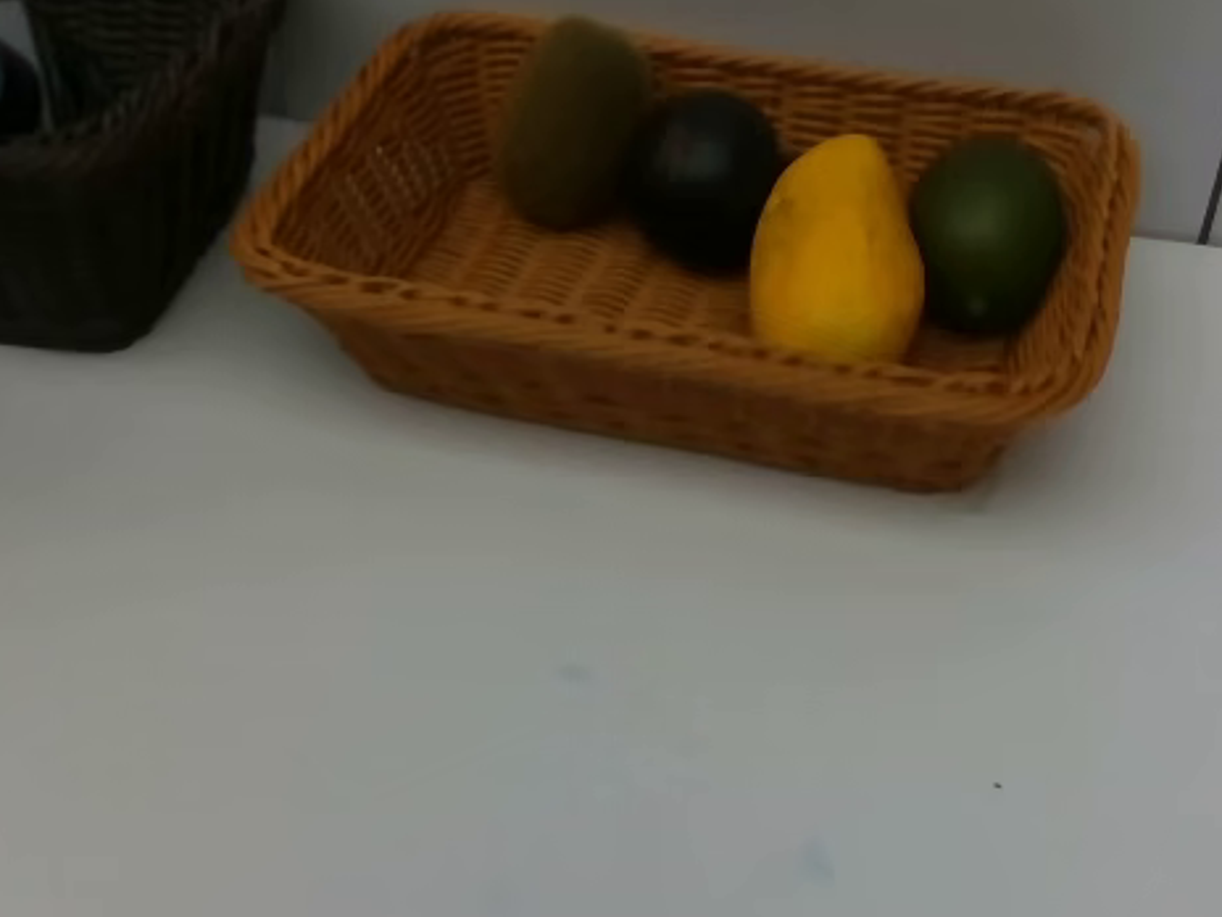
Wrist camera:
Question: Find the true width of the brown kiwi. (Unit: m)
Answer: 0.055 m

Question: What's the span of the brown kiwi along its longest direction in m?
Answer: 0.080 m

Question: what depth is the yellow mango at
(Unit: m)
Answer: 0.559 m

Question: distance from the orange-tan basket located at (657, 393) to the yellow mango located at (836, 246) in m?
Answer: 0.081 m

